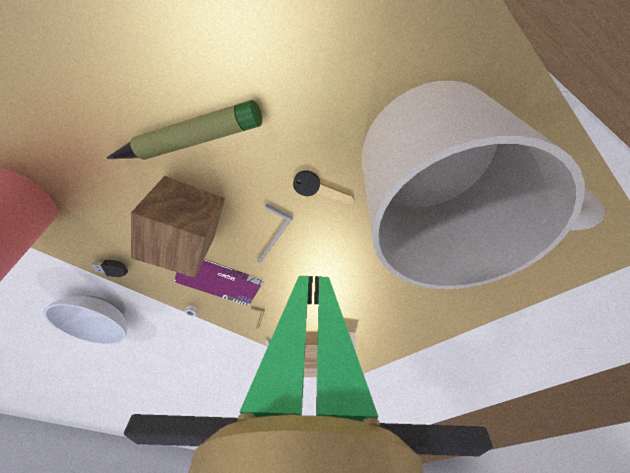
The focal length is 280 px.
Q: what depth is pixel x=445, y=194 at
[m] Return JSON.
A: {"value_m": 0.21}
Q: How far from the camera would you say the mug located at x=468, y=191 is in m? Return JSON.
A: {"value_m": 0.21}
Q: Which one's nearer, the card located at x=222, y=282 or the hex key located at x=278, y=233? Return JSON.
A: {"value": "hex key"}
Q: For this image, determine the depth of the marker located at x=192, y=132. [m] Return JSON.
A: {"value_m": 0.18}
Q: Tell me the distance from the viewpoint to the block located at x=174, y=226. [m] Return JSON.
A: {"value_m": 0.19}
